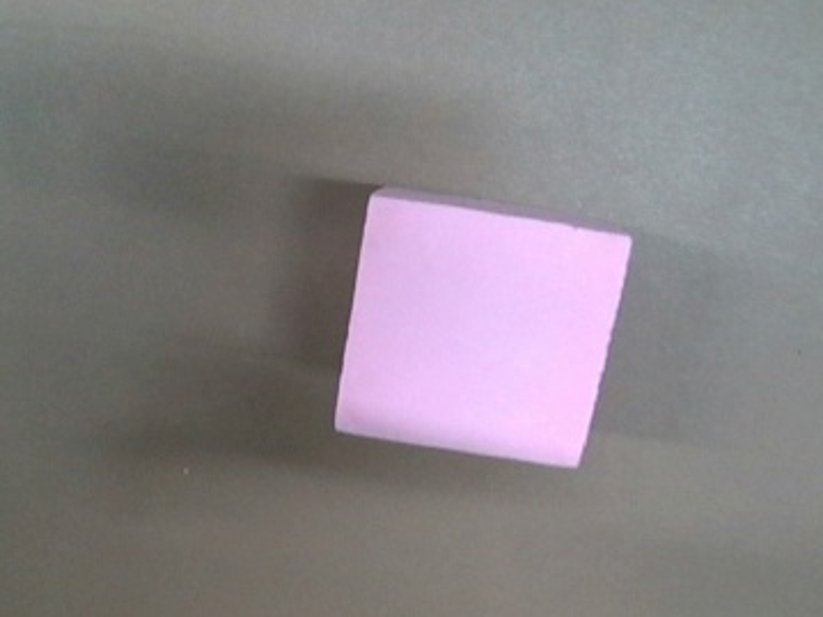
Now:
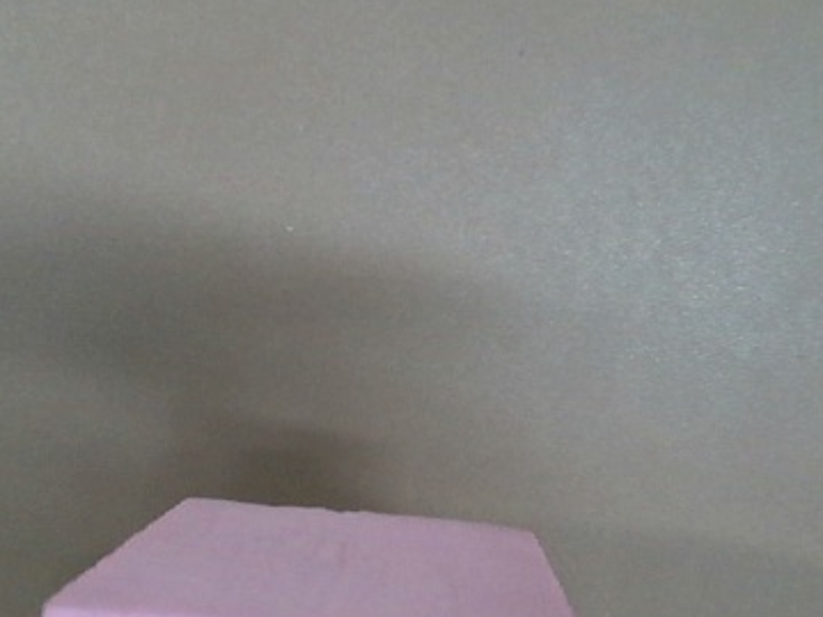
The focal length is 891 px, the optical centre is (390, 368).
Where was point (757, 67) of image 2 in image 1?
hidden
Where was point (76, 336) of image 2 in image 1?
[32, 554]
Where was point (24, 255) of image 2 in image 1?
out of view
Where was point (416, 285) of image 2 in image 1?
[303, 507]
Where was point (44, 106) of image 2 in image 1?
out of view
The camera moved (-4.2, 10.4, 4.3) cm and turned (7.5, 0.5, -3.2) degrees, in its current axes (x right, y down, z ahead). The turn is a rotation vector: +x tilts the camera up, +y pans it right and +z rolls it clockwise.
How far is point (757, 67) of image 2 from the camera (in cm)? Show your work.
Same point in image 1: hidden, so can't triangulate
Depth ≈ 22.8 cm
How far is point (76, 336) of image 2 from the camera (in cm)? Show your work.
Same point in image 1: (32, 554)
Lens distortion: small
Corrected for the turn = (32, 554) rotated by (-7.5, -0.5, 3.2) degrees = (-4, 659)
Disparity in y = 659 - 336 = 323 px
Pixels from centre = 659 - 368 = 291 px
Depth = (focal length · move down - pixels from centre · move ahead) / disparity = (891 · 10.4 - 291 · 4.3) / 323 = (9266.4 - 1251.3) / 323 = 8015.1 / 323 = 24.8 cm
